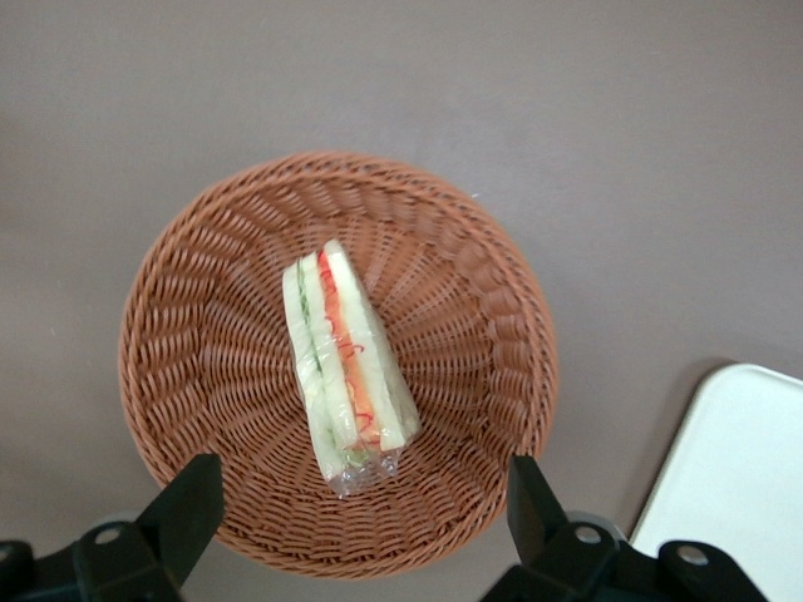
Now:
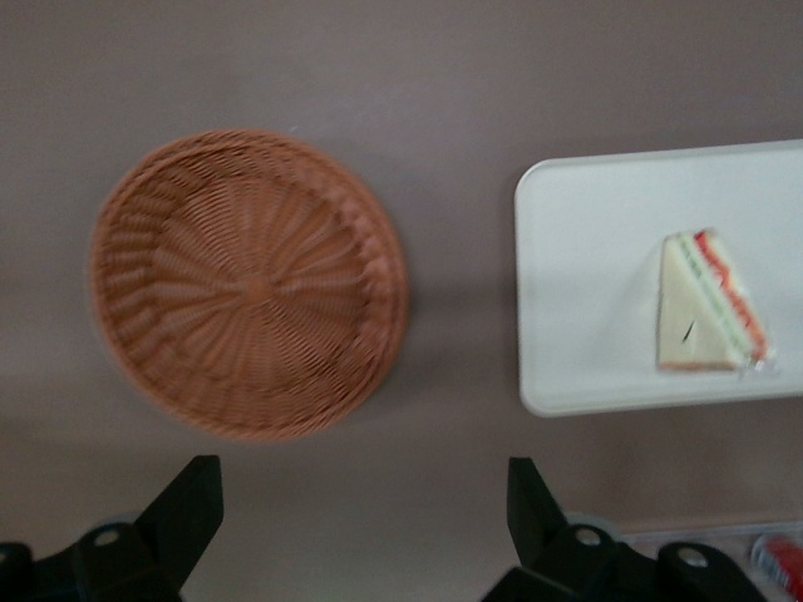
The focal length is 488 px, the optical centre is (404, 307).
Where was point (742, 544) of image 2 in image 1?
out of view
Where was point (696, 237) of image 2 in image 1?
out of view
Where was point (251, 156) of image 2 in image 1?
[420, 210]
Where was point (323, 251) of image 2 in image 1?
[443, 356]
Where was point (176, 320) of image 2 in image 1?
[220, 358]
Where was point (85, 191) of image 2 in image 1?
[187, 156]
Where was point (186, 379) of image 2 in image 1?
[197, 437]
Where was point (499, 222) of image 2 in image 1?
[664, 411]
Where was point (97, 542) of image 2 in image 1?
on the gripper
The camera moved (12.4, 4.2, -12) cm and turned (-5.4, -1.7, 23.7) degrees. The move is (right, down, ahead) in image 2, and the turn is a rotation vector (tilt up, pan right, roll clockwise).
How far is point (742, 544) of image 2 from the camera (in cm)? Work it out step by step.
Same point in image 1: out of view, so can't triangulate
Depth by eye ~ 57.6 cm
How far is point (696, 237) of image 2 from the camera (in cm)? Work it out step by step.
Same point in image 1: out of view, so can't triangulate
Depth by eye ~ 49.5 cm
